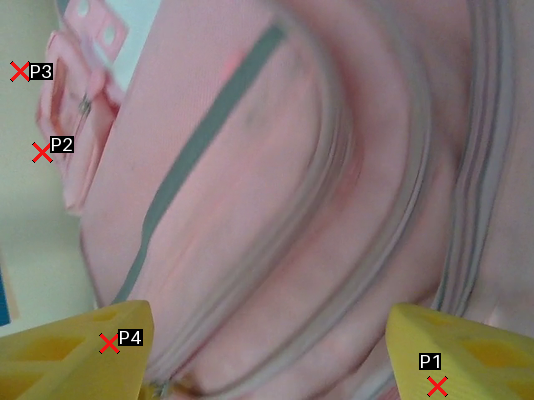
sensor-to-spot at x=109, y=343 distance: 70 mm.
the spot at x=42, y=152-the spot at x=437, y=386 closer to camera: The spot at x=437, y=386.
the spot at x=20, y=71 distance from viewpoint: 588 mm.
